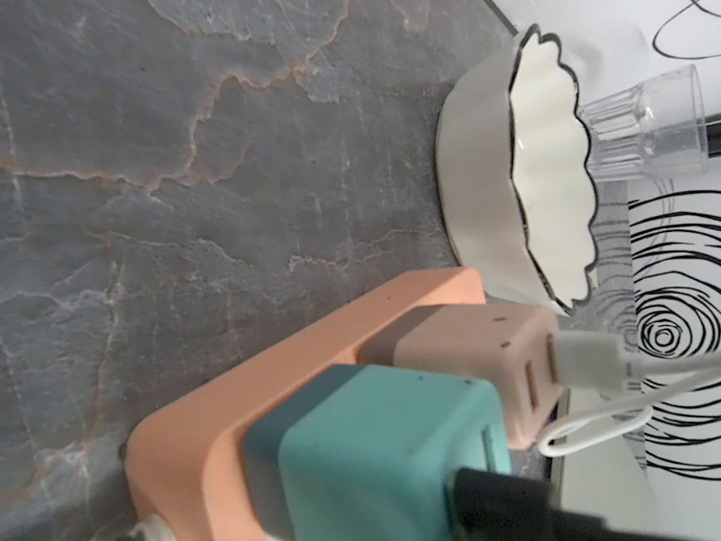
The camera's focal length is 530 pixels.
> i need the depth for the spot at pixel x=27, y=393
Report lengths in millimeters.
109 mm
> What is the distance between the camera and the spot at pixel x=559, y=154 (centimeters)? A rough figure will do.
35 cm
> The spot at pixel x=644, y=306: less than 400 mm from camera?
No
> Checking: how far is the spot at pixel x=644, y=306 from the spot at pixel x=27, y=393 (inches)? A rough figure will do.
29 in
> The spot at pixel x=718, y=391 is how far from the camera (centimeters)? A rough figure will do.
67 cm
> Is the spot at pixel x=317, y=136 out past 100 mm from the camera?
Yes
